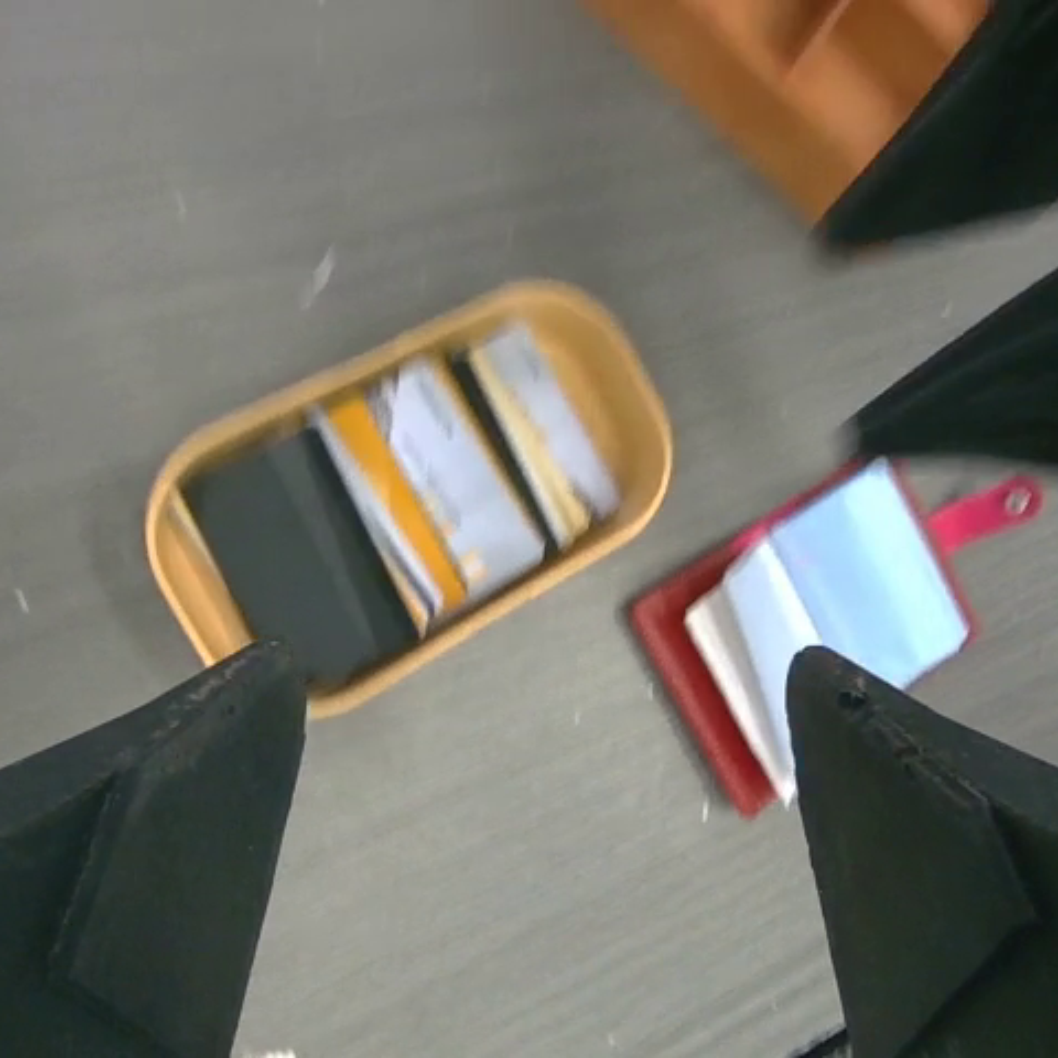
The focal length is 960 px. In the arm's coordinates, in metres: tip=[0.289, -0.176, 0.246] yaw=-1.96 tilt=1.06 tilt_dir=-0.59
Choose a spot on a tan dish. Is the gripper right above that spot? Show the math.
Tan dish: at (587, 347)
Spot straight below the gripper: (355, 667)
Error right in the image ≈ 0.085 m
Error up in the image ≈ 0.127 m
Image right, in the arm's axes = (cos(yaw), sin(yaw)) = (cos(-1.96), sin(-1.96)) = (-0.379, -0.925)
Image up, in the arm's axes = (-sin(yaw), cos(yaw)) = (0.925, -0.379)
Move = error right · image right + error up · image up = 0.085 · (-0.379, -0.925) + 0.127 · (0.925, -0.379) = (0.085, -0.127) m
Goal = tip + move = (0.289, -0.176) + (0.085, -0.127) = (0.374, -0.303) m
Length of the move = √(0.085² + (-0.127)²) = 0.153 m
Lined up (within 0.02 m)? 0.153 ≥ 0.02, so no
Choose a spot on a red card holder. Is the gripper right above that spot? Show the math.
Red card holder: at (995, 508)
Spot straight below the gripper: (355, 667)
Error right in the image ≈ 0.315 m
Error up in the image ≈ 0.081 m
Image right, in the arm's axes = (cos(yaw), sin(yaw)) = (cos(-1.96), sin(-1.96)) = (-0.379, -0.925)
Image up, in the arm's axes = (-sin(yaw), cos(yaw)) = (0.925, -0.379)
Move = error right · image right + error up · image up = 0.315 · (-0.379, -0.925) + 0.081 · (0.925, -0.379) = (-0.044, -0.322) m
Goal = tip + move = (0.289, -0.176) + (-0.044, -0.322) = (0.245, -0.498) m
Length of the move = √((-0.044)² + (-0.322)²) = 0.325 m
Lined up (within 0.02 m)? 0.325 ≥ 0.02, so no
